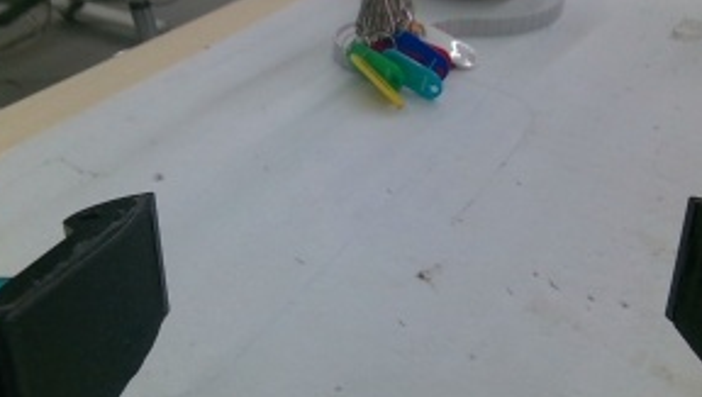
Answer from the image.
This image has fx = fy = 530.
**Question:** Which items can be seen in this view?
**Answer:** The view contains colourful plastic tags, a bundle of metallic items, a curved grey object, a white work surface and two dark gripper fingers.

**Question:** Of point (230, 169) and point (88, 349), which has the smaller depth? Answer in a sentence.
**Answer:** Of point (230, 169) and point (88, 349), the shallower in depth is point (88, 349).

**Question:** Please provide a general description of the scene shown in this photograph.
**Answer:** The photograph shows a worn, white work surface marked with small specks and faint lines, with two dark gripper fingers visible at the left and right edges. Near the top of the image lies a cluster of colourful plastic tags beside a bundle of metallic items. A curved grey object is partly visible behind them, and a light tan edge borders the surface at the upper left.

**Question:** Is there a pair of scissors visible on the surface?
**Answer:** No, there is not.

**Question:** Determine whether the key tags seen at (391, 71) or point (396, 230) is closer to the camera. Answer in a sentence.
**Answer:** The key tags seen at (391, 71) and point (396, 230) differ in depth, and the closer of them is point (396, 230).

**Question:** Distance of point (125, 183) relative to the key tags seen at (391, 71)? Answer in a sentence.
**Answer:** Between the key tags seen at (391, 71) and point (125, 183), the distance is 17.5 centimetres.

**Question:** Point (193, 237) or point (30, 86), which one's closer? Answer in a sentence.
**Answer:** Weighing point (30, 86) against point (193, 237) for camera distance, the nearer is point (193, 237).

